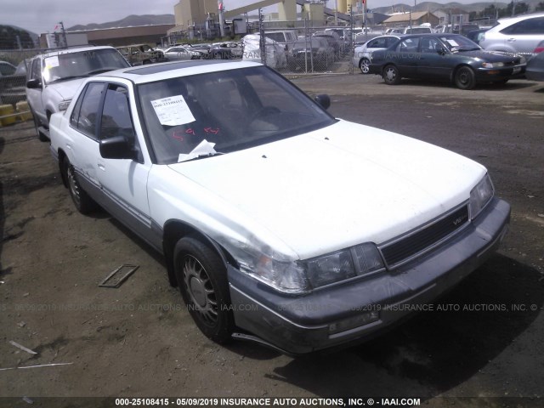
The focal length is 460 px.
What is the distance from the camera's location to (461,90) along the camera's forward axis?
12.0 meters

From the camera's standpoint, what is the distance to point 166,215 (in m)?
3.11

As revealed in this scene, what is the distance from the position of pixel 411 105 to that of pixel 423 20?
48.9m

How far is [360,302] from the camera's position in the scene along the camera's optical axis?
2.29 m

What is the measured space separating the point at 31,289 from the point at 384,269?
3.11 metres

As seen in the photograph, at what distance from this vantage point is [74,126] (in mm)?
4906

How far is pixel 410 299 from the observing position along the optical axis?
94.7 inches

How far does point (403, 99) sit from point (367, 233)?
959cm

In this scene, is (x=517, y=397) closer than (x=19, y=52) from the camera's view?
Yes

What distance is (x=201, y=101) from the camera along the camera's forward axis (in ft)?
11.9

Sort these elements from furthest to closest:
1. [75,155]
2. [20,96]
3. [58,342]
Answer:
[20,96], [75,155], [58,342]

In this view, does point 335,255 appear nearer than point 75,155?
Yes

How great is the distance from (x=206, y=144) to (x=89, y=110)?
1.84 meters

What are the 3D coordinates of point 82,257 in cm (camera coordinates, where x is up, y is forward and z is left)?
(-52, 451, 184)

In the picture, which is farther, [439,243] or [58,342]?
[58,342]

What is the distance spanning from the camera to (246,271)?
251 centimetres

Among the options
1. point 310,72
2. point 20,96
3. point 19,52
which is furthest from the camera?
point 310,72

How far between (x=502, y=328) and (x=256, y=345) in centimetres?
156

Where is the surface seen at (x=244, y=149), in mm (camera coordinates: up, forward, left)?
(401, 3398, 202)

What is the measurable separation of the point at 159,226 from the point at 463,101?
9054 mm

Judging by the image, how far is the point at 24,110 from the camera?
1327cm

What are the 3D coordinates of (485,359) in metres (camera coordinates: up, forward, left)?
(-0.89, 2.68, -1.23)

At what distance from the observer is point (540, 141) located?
6688mm
